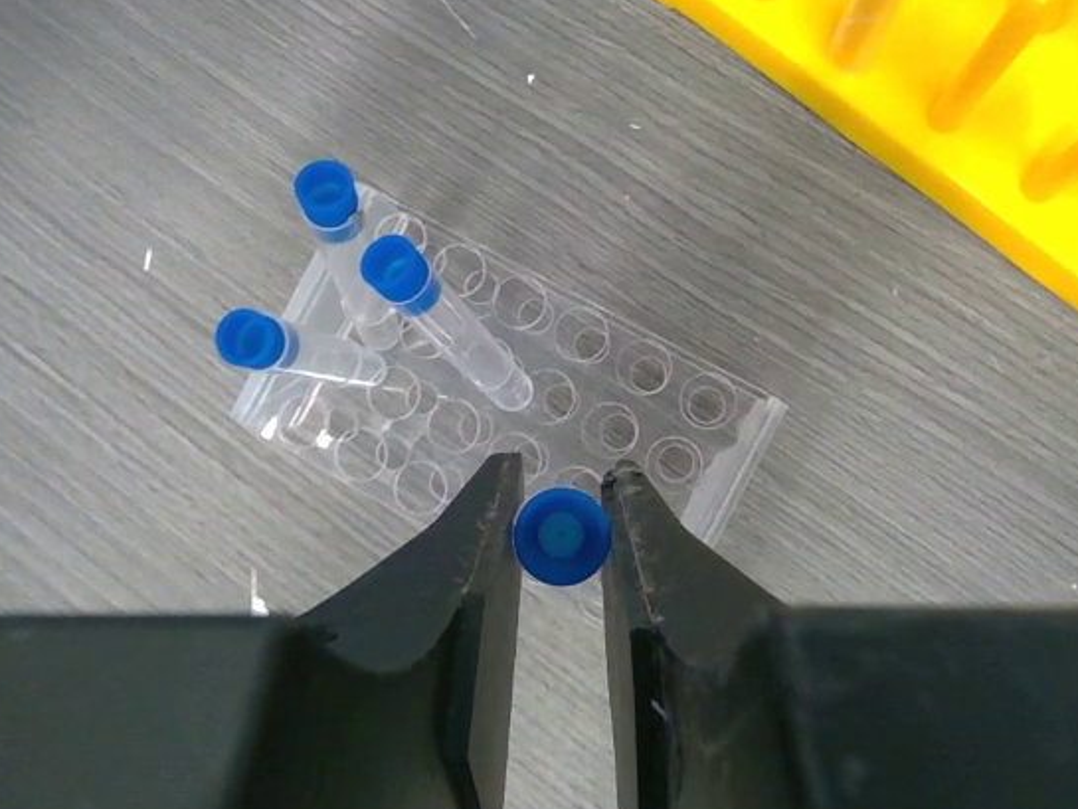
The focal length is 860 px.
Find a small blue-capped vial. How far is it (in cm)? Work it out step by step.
Pixel: (558, 533)
Edge pixels: (561, 487), (561, 584)
Size in pixels = 584 - 487 = 97 px
Real size: about 1.3 cm
Depth = focal length * real size / size in pixels = 860 * 1.3 / 97 = 11.5 cm
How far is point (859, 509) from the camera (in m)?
0.248
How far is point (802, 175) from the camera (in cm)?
25.6
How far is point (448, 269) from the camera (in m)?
0.266
